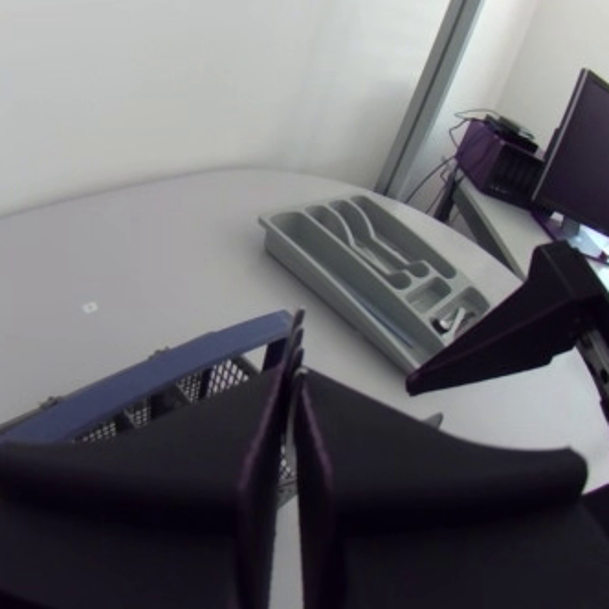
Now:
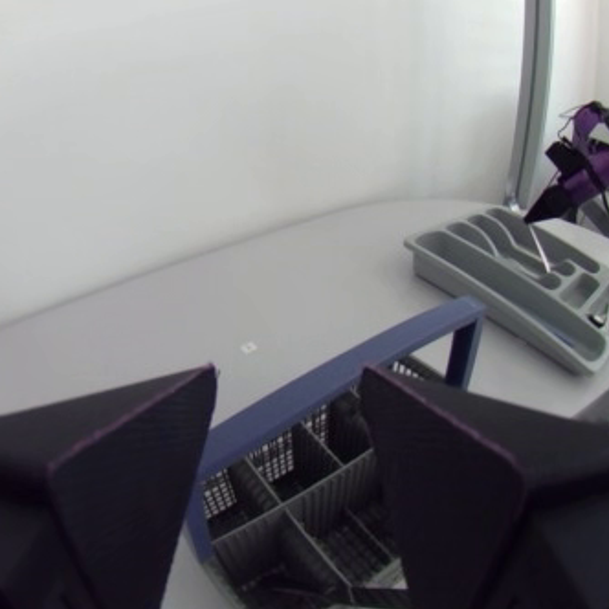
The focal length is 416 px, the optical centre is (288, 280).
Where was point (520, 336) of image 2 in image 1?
[358, 330]
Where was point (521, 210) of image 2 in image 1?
[391, 199]
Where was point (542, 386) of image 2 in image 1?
[372, 381]
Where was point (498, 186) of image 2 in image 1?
[373, 170]
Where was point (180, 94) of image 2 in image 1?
[66, 38]
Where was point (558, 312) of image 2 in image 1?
[401, 312]
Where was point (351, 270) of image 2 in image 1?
[202, 238]
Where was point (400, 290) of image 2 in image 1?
[247, 265]
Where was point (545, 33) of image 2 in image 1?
[458, 39]
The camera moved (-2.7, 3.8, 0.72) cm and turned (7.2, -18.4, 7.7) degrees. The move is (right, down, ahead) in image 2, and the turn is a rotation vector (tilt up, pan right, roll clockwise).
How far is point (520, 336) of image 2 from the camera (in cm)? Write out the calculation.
Match in image 1: (358, 330)
Lens distortion: too large to triangulate
Depth ~ 50.6 cm
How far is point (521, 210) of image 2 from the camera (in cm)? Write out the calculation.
Match in image 1: (391, 199)
Lens distortion: too large to triangulate
Depth ~ 91.2 cm
